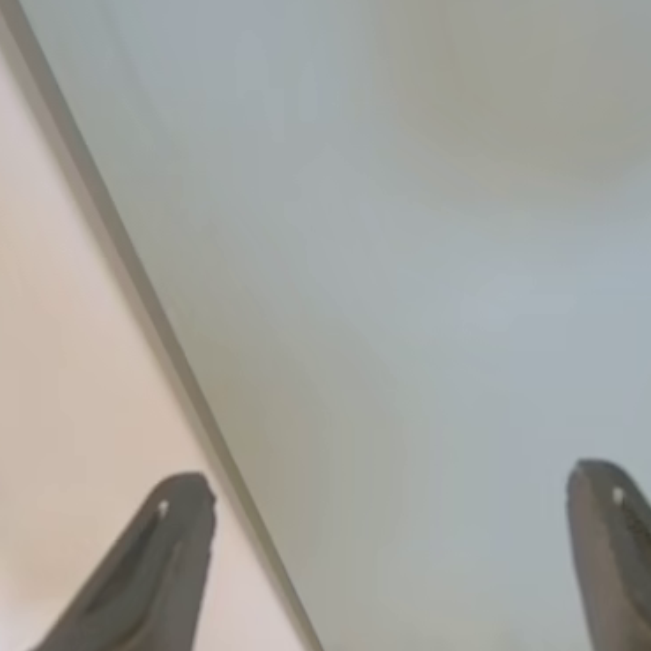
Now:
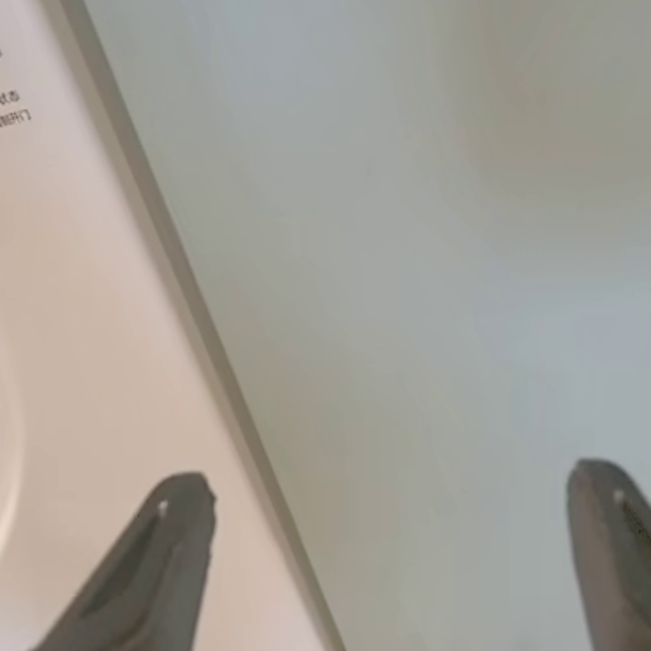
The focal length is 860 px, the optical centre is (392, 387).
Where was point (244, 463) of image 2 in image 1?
[199, 440]
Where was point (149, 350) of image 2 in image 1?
[93, 320]
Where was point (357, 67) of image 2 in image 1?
[274, 33]
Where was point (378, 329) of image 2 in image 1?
[313, 287]
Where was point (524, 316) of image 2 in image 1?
[451, 268]
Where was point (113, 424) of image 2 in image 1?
[63, 396]
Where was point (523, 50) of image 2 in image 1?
[430, 10]
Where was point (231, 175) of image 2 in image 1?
[162, 143]
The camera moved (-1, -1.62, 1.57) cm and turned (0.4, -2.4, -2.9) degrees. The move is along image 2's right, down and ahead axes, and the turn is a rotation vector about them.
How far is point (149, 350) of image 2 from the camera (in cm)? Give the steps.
Match in image 1: (93, 320)
Lens distortion: small
Without the rotation = (93, 320) rotated by (-0.4, 2.4, 2.9) degrees = (137, 313)
Disparity in y = 313 - 350 = -37 px
Pixels from centre = 313 - 387 = -74 px
Depth = (focal length × move down - pixels from centre × move ahead) / disparity = (860 × (-1.62) - (-74) × 1.57) / (-37) = (-1393.2 - (-116.18)) / (-37) = -1277.02 / (-37) = 34.5 cm
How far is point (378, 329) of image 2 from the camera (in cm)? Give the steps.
Match in image 1: (313, 287)
Lens distortion: small
Without the rotation = (313, 287) rotated by (-0.4, 2.4, 2.9) degrees = (354, 290)
Disparity in y = 290 - 329 = -39 px
Pixels from centre = 290 - 387 = -97 px
Depth = (focal length × move down - pixels from centre × move ahead) / disparity = (860 × (-1.62) - (-97) × 1.57) / (-39) = (-1393.2 - (-152.29)) / (-39) = -1240.91 / (-39) = 31.8 cm
